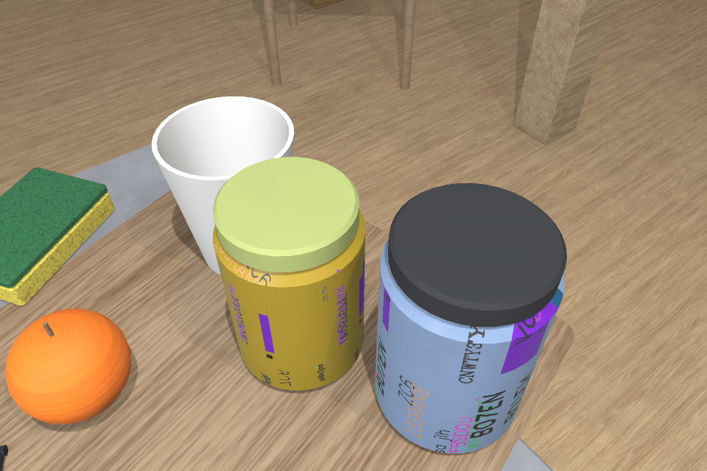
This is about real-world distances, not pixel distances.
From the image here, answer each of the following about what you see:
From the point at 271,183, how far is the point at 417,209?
77 millimetres

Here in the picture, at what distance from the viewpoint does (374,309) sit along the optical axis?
0.39 metres

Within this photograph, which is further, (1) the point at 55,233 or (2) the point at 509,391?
(1) the point at 55,233

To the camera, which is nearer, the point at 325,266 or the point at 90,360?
the point at 325,266

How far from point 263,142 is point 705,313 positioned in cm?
108.8

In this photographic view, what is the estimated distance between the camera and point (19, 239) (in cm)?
40.2

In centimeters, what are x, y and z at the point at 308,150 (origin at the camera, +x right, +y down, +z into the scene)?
(-11.7, -22.0, 152.9)

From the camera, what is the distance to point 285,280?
275 millimetres

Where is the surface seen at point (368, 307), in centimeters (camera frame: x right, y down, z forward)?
(1.0, 4.8, 39.2)

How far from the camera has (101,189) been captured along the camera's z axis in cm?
43.8

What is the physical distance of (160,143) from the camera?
1.187 feet

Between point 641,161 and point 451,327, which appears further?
point 641,161

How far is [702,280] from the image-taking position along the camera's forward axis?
3.994 feet

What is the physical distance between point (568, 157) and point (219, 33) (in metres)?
1.21

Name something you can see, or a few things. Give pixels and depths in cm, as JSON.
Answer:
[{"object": "sponge", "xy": [45, 227], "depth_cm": 41.0}]

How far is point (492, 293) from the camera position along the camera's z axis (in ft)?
0.77

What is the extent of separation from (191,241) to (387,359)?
0.677 ft

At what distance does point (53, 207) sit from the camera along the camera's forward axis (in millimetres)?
424
